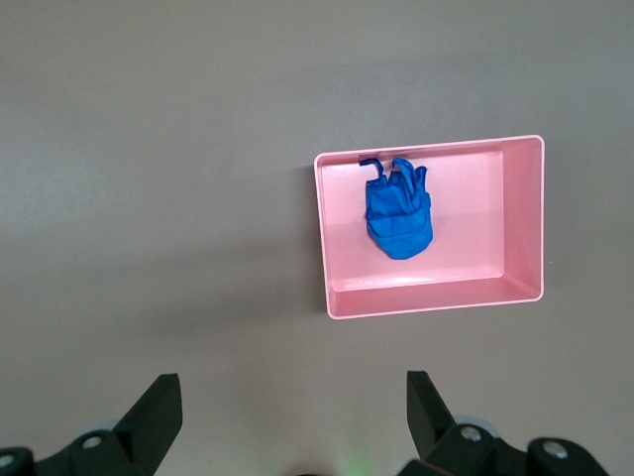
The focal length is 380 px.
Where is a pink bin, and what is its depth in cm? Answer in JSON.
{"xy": [482, 260], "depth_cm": 65.3}
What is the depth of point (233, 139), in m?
0.616
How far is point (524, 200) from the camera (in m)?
0.578
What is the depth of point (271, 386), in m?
0.691
